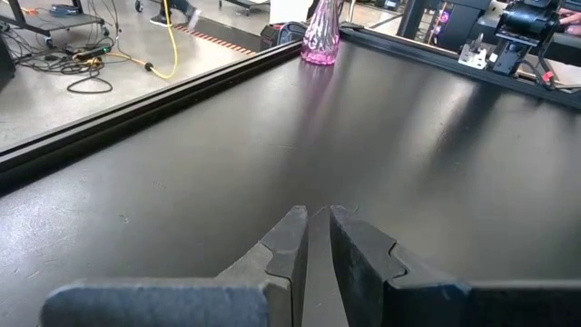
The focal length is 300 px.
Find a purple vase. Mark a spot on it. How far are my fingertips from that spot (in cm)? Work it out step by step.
Where the fingertips would meet: at (320, 217), depth ≈ 11.0 cm
Purple vase: at (320, 50), depth ≈ 52.3 cm
Forward = object depth - fingertip depth = 52.3 - 11.0 = 41.3 cm
Right of the fingertips ≈ 3.8 cm
Down from the fingertips ≈ -22.6 cm
Total distance = √(forward² + right² + down²) = √(41.3² + 3.8² + (-22.6)²) = 47.2 cm
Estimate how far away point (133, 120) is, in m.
0.311
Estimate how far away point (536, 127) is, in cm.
45.5
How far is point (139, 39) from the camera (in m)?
2.809
